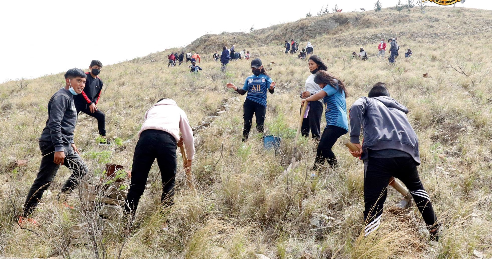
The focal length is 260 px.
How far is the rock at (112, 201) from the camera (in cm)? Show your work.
Edge pixels: (101, 198), (124, 204)
Physical size: about 27.1 cm
Size in the image = sqrt((124 - 101)^2 + (204 - 198)^2) = 24 px
Depth = focal length * physical size / size in the image = 260 * 27.1 / 24 = 293.6 cm
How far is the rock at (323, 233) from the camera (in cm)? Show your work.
Edge pixels: (310, 232), (334, 228)
Physical size: about 25.9 cm
Size in the image = sqrt((334 - 310)^2 + (232 - 228)^2) = 24 px
Depth = focal length * physical size / size in the image = 260 * 25.9 / 24 = 280.6 cm
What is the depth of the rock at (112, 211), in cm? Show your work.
Edge pixels: (99, 210), (122, 213)
Physical size: about 26.1 cm
Size in the image = sqrt((122 - 99)^2 + (213 - 210)^2) = 23 px
Depth = focal length * physical size / size in the image = 260 * 26.1 / 23 = 295.0 cm
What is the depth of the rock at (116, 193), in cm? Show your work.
Edge pixels: (106, 190), (125, 198)
Physical size: about 23.1 cm
Size in the image = sqrt((125 - 106)^2 + (198 - 190)^2) = 21 px
Depth = focal length * physical size / size in the image = 260 * 23.1 / 21 = 286.0 cm
